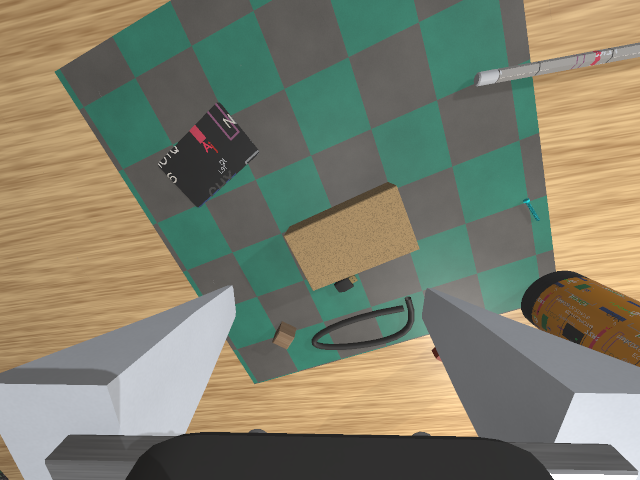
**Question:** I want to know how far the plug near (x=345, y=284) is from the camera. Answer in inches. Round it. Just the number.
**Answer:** 10

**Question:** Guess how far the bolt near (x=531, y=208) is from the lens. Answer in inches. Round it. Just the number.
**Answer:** 9

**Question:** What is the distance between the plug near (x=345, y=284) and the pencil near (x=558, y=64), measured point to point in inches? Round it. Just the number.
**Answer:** 10

